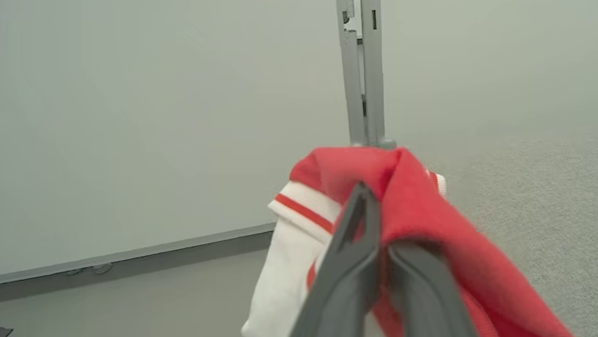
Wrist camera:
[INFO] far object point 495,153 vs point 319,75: point 319,75
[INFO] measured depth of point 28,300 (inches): 37.2
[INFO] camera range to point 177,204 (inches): 34.2
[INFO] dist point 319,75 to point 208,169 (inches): 11.3
